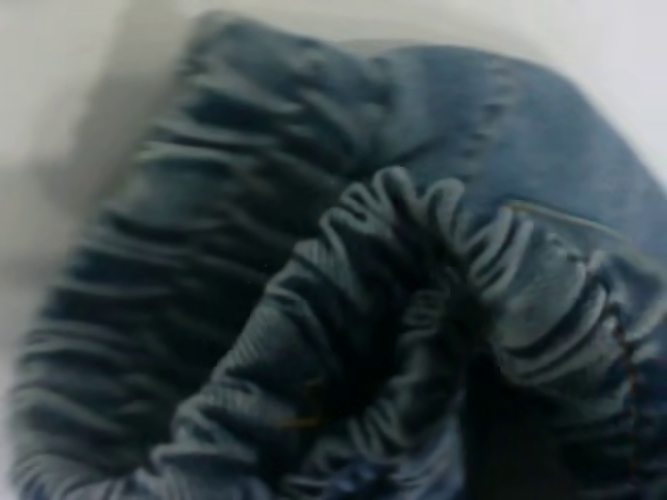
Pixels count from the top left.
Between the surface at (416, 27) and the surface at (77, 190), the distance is 15.8 centimeters.
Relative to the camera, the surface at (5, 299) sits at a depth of 18.0 centimeters.
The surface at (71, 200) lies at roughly 18.6 centimeters from the camera.
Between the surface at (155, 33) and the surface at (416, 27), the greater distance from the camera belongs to the surface at (416, 27).
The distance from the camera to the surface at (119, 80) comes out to 19.5 centimeters.
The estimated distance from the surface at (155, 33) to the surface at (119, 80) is 1.9 centimeters.
